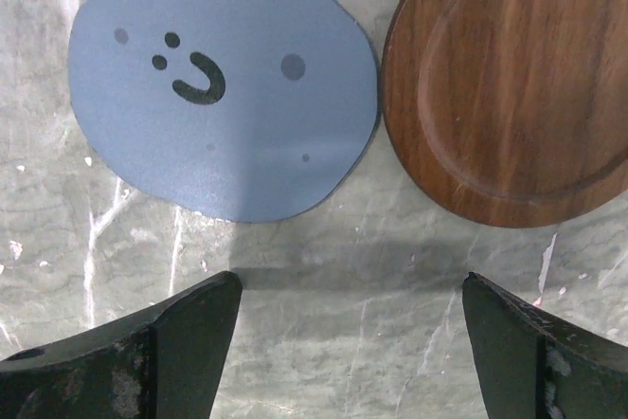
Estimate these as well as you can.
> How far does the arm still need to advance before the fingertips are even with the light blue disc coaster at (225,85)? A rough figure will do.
Around 1 inch.
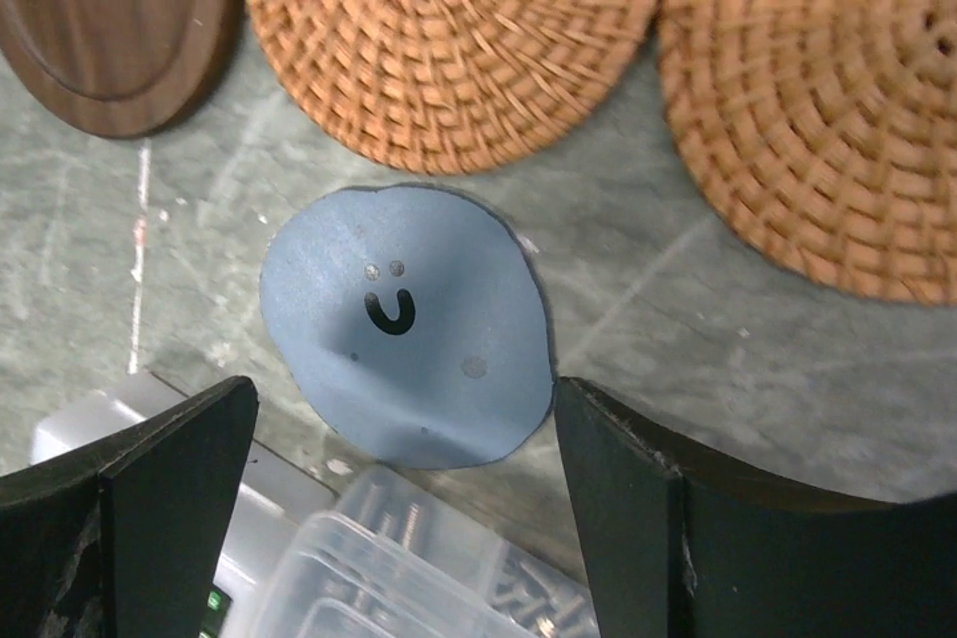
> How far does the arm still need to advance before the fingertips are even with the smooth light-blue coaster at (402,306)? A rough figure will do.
Around 1 inch.
